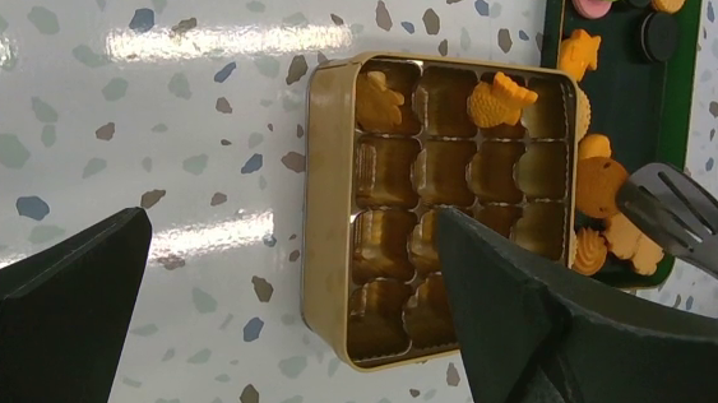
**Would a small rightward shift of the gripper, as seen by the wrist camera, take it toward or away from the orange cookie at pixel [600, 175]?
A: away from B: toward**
B

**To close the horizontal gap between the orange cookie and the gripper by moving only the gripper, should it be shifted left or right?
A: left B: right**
B

